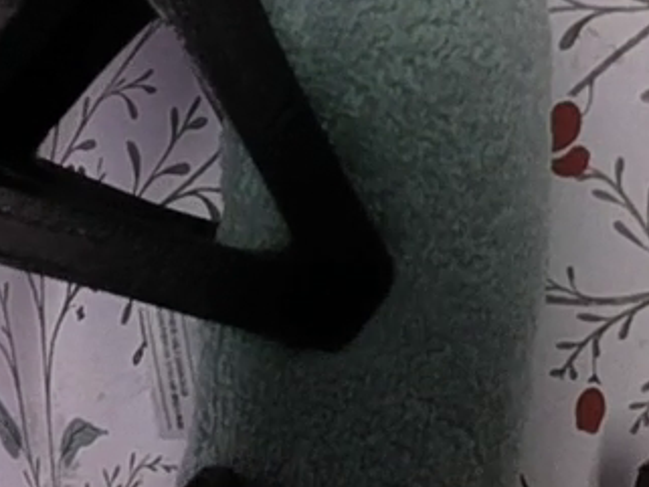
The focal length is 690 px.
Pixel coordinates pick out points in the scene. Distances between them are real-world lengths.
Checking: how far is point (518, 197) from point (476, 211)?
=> 0.7 centimetres
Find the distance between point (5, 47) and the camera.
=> 7.6 centimetres
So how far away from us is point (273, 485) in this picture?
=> 10.1 centimetres
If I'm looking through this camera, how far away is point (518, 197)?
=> 9.6 centimetres
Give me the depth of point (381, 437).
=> 9.7 centimetres
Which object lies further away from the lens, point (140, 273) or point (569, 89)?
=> point (569, 89)
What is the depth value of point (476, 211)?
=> 9.4 centimetres
